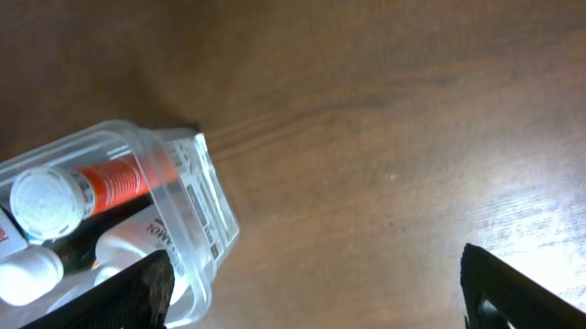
the white cap at <29, 271> horizontal side vs hand:
left
end effector approach distance the container at <200, 222> (m):
0.105
jaw tips to the white cap at <29, 271> forward along the gripper's axis (m):
0.068
required lateral move for the container at <200, 222>:
left
the white bottle at <138, 236> ahead of fingertips along the approach axis (m):
0.086
